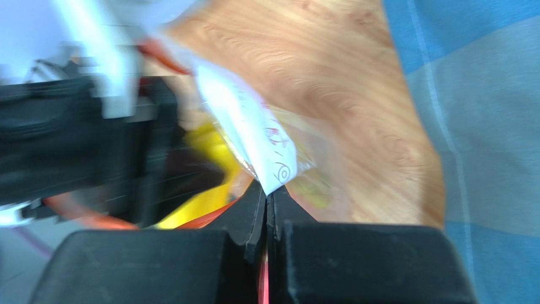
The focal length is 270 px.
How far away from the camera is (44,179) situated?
0.120 metres

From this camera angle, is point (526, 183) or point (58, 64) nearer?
point (526, 183)

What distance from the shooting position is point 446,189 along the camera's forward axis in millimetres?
239

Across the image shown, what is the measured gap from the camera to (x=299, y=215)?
0.090 m

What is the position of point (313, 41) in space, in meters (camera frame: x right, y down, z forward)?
(0.059, -0.137, 0.339)

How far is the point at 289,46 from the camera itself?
34.9 centimetres

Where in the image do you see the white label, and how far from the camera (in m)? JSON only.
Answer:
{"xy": [253, 136], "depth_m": 0.116}

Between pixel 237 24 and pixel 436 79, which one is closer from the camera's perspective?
pixel 436 79

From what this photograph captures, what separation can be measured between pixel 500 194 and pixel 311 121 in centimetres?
19.6

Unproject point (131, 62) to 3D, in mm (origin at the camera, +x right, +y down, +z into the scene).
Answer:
(-69, -45, 138)

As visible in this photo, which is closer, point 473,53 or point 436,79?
point 473,53

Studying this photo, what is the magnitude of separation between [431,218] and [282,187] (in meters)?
0.252

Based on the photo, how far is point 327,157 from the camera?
0.331 m

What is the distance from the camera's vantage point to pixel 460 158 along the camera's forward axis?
0.220 meters

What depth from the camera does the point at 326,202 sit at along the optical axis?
1.085ft

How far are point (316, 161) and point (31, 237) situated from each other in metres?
0.543

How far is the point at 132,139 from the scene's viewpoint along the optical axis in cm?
13.7
